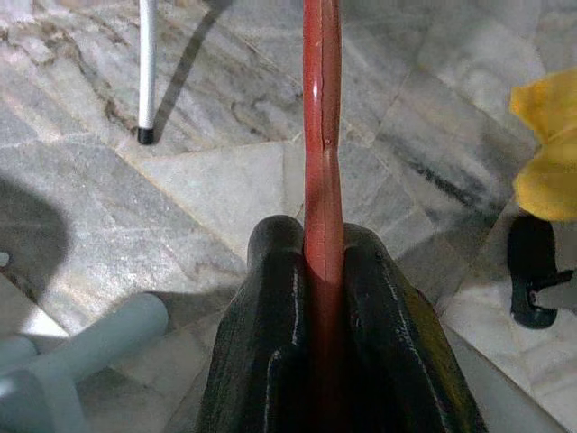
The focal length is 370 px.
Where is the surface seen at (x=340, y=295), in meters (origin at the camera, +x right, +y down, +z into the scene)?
(0.009, 0.015, 0.068)

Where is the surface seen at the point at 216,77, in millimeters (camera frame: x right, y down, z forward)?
(-136, -250, 657)

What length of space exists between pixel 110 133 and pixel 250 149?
255 millimetres

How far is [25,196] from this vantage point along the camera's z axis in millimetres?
657

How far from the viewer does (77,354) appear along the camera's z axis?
0.443m

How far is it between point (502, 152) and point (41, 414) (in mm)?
754

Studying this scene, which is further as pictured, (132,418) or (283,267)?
(132,418)

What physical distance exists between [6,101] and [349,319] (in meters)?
0.837

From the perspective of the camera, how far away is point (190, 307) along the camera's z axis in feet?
2.098

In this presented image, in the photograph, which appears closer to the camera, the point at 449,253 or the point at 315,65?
the point at 315,65

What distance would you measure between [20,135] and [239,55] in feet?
1.393

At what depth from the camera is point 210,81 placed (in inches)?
25.86

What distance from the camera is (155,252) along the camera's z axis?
645 mm

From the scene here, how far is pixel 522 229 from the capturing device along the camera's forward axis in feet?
2.060

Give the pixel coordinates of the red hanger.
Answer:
[322,126]

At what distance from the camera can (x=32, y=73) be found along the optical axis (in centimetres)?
66.9

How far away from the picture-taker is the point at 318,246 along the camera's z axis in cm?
7.1
